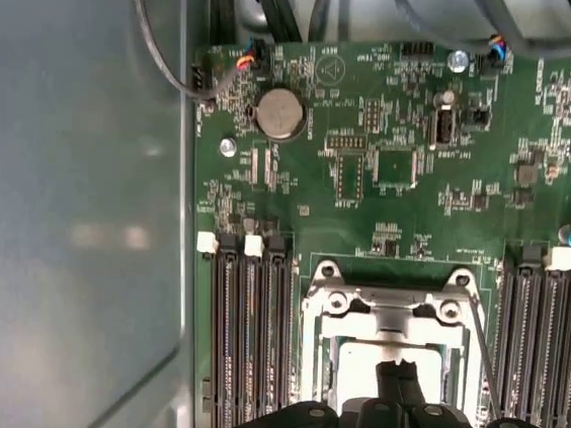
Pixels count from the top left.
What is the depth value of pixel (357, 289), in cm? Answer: 16.6
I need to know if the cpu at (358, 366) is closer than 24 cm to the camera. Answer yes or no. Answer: yes
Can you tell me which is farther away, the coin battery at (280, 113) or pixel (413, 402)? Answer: coin battery at (280, 113)
